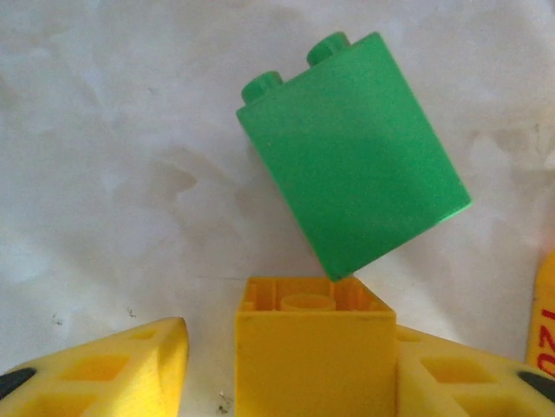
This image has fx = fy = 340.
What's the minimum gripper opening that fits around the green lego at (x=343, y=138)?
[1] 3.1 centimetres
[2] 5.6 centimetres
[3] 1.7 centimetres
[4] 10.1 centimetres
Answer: 1
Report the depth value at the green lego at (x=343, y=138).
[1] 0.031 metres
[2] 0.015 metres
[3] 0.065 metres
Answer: 3
